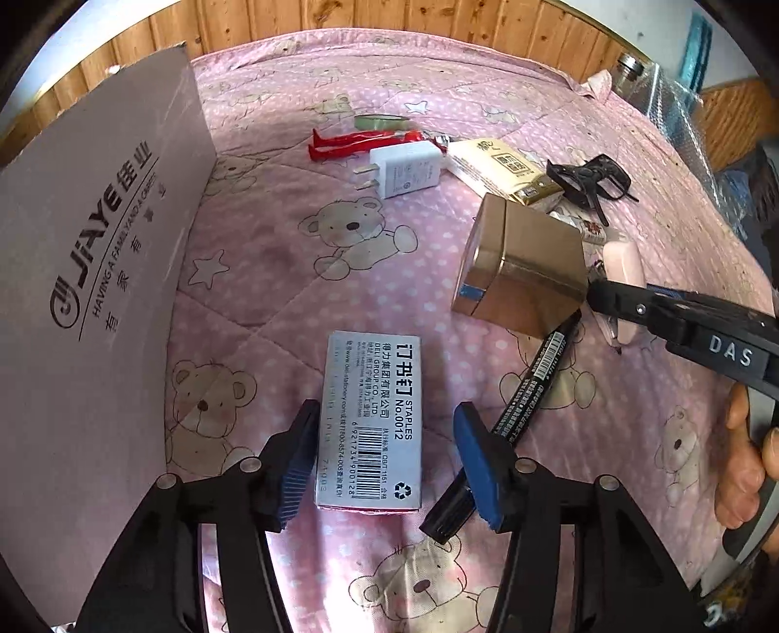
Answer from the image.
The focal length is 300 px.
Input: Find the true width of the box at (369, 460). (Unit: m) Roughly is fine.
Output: That'd be about 0.04 m.
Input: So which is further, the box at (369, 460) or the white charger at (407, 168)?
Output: The white charger is the farther one.
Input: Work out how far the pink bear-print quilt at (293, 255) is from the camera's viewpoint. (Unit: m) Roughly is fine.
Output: It's roughly 0.16 m from the lens.
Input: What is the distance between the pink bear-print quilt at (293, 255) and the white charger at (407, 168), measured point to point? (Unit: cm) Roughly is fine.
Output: ~9 cm
